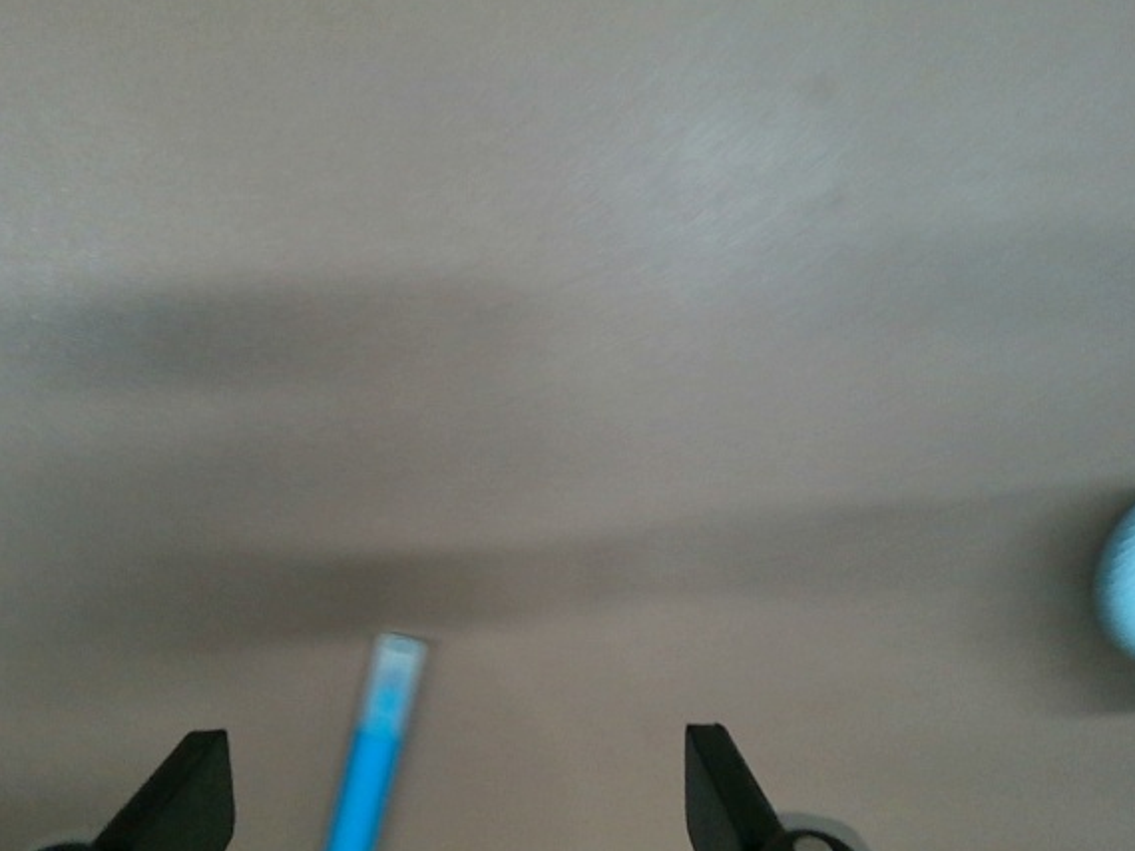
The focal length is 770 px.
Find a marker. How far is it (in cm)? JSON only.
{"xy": [369, 816], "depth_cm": 27.7}
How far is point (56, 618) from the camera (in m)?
0.270
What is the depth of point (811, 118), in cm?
23.7
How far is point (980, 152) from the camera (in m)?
0.241
